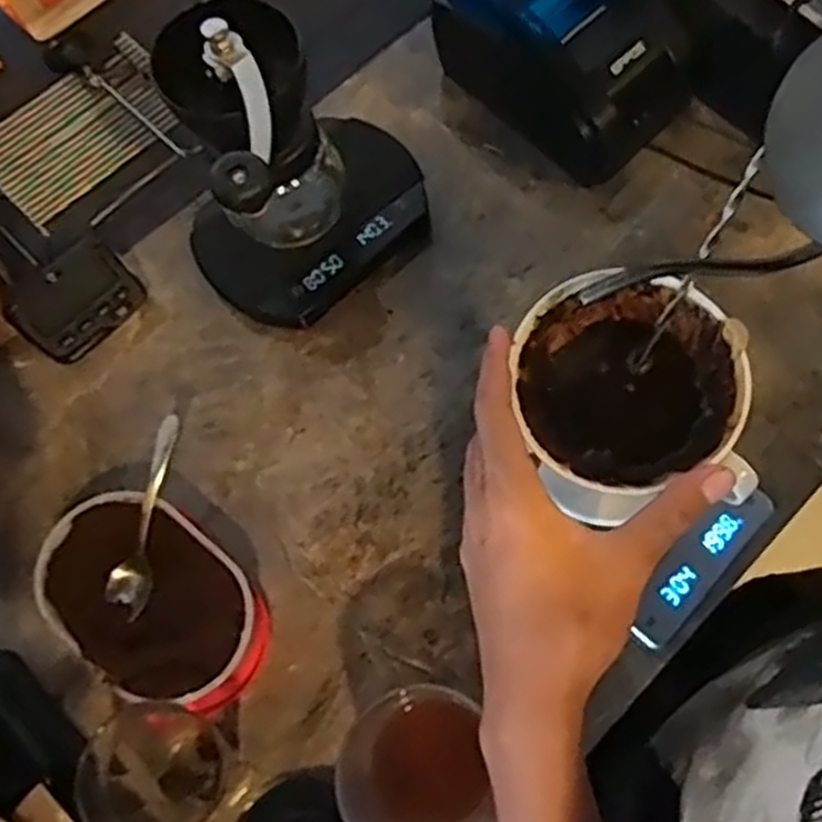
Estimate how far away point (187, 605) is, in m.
0.54
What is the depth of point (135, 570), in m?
0.55
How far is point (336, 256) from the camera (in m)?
0.64
